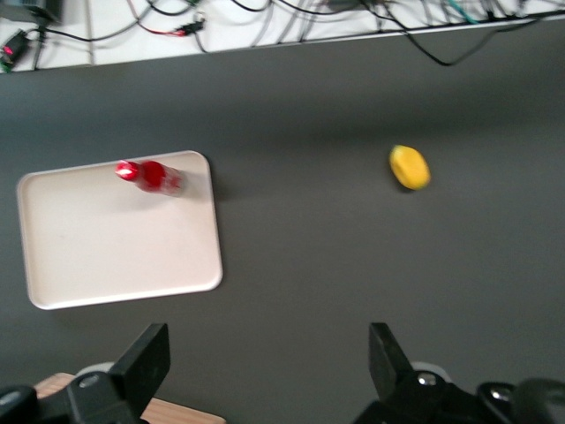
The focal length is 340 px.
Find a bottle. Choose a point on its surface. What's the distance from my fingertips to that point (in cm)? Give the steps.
Where the fingertips would meet: at (265, 329), depth: about 15.5 cm
Bottle: at (154, 177), depth: about 55.0 cm
Forward = object depth - fingertip depth = 55.0 - 15.5 = 39.5 cm
Right of the fingertips: about -20.5 cm
Down from the fingertips: about -11.1 cm
Distance = sqrt(forward^2 + right^2 + down^2) = sqrt(39.5^2 + (-20.5)^2 + (-11.1)^2) = 45.9 cm
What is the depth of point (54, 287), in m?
0.653
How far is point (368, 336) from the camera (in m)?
0.643
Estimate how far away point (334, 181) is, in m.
0.653
